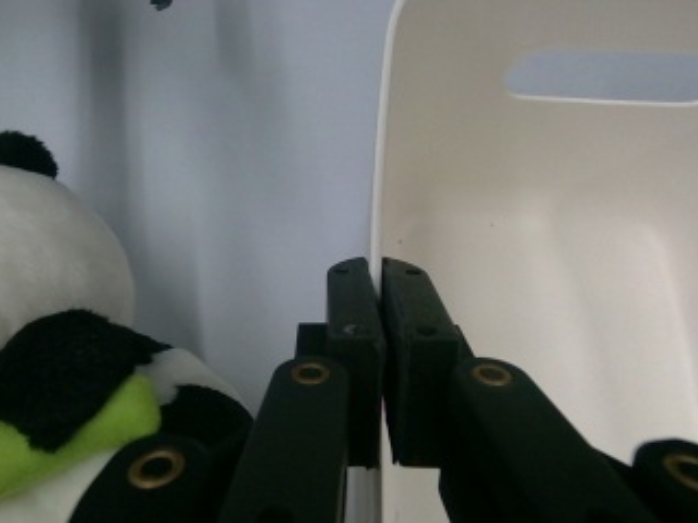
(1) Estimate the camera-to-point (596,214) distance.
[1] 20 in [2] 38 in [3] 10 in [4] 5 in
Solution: [3] 10 in
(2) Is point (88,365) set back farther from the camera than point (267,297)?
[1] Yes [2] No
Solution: [2] No
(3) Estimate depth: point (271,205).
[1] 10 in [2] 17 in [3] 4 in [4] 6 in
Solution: [1] 10 in
